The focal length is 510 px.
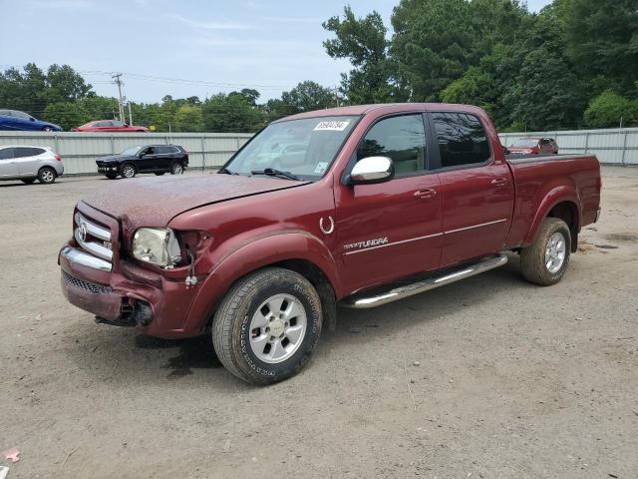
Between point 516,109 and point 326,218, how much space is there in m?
48.4

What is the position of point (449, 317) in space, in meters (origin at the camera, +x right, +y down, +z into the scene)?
(1.20, 0.72, 4.68)

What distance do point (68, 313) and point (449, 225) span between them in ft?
12.1

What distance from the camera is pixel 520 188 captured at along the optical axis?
505 centimetres

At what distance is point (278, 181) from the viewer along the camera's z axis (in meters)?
3.82

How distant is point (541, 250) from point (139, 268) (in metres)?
4.12

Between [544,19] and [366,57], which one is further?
[366,57]

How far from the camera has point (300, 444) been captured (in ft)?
9.06

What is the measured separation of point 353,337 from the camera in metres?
4.27

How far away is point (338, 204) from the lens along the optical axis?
366 cm

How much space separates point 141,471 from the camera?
2553 millimetres

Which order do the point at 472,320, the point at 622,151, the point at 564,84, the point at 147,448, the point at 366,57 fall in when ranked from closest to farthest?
1. the point at 147,448
2. the point at 472,320
3. the point at 622,151
4. the point at 564,84
5. the point at 366,57

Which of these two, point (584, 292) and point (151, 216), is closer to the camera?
point (151, 216)

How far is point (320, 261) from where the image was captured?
11.6ft

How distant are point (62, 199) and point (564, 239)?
1366 centimetres

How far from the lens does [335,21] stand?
69.4m

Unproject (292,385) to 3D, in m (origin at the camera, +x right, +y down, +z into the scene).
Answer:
(-0.18, 0.99, 3.44)

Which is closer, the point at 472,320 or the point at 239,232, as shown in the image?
the point at 239,232

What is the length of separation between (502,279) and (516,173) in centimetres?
144

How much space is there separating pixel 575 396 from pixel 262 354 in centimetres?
203

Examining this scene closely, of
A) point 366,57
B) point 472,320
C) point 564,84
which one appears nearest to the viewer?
point 472,320

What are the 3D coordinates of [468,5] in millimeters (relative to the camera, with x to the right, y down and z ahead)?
(17441, -27358, 59188)

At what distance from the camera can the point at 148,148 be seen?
2302cm
